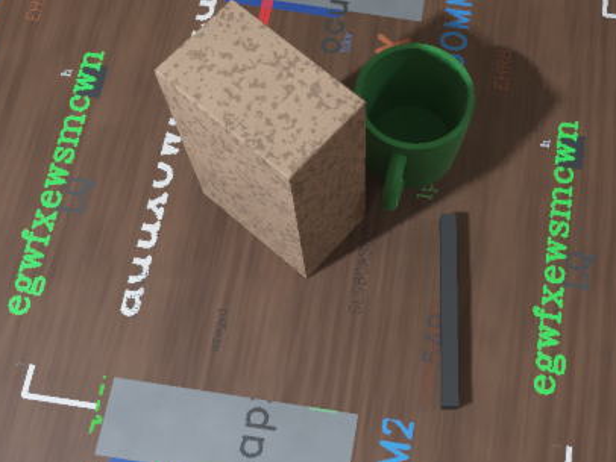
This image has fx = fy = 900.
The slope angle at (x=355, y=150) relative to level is 90°.
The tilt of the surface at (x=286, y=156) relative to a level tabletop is 0°.
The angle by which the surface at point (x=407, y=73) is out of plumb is 4°.
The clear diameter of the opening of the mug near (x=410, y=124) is 7.0 cm.
